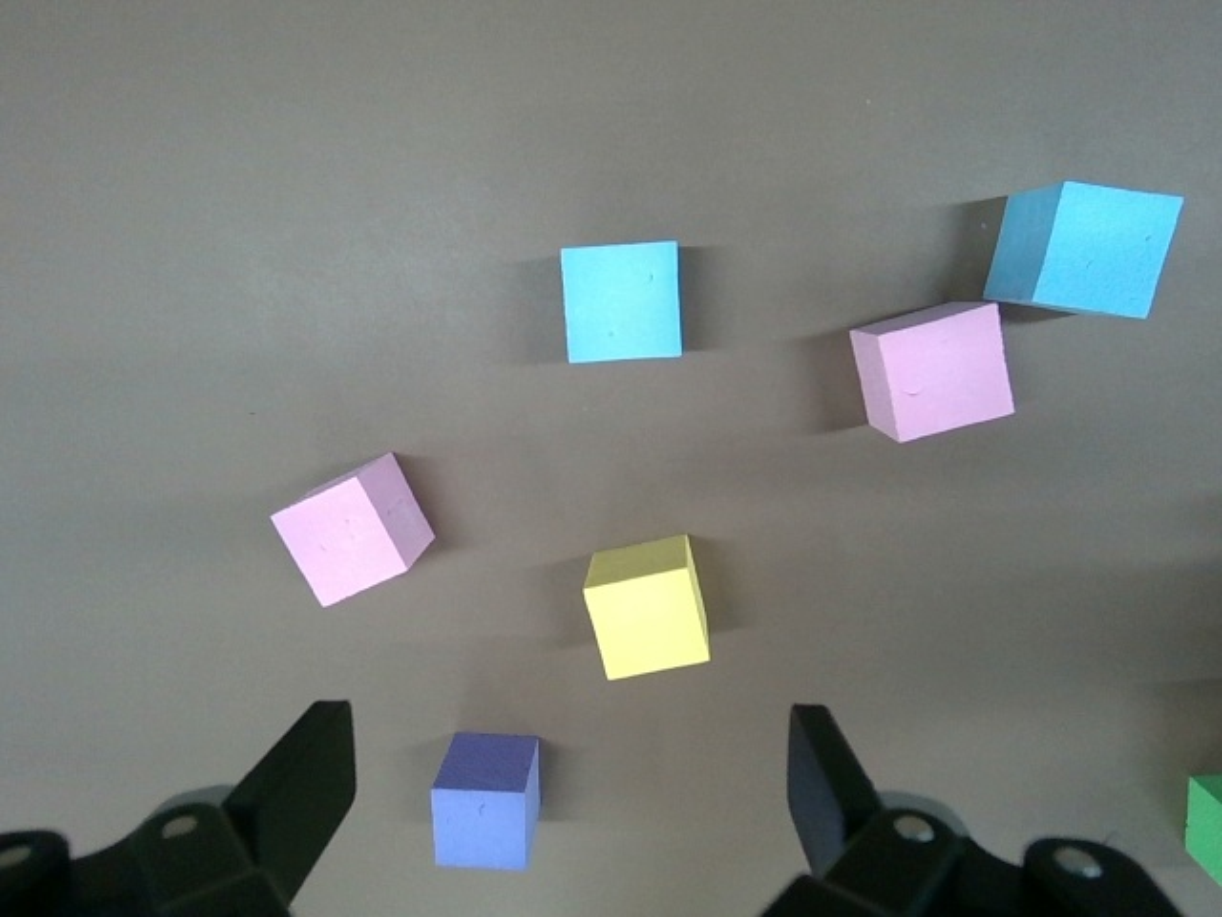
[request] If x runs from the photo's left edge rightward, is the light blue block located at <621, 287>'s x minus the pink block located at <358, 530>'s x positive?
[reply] yes
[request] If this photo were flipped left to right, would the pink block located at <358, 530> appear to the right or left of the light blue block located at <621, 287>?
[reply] right
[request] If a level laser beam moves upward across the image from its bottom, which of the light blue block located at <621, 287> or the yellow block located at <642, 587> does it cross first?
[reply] the yellow block
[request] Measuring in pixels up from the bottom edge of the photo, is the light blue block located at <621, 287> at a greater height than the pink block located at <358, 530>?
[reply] yes
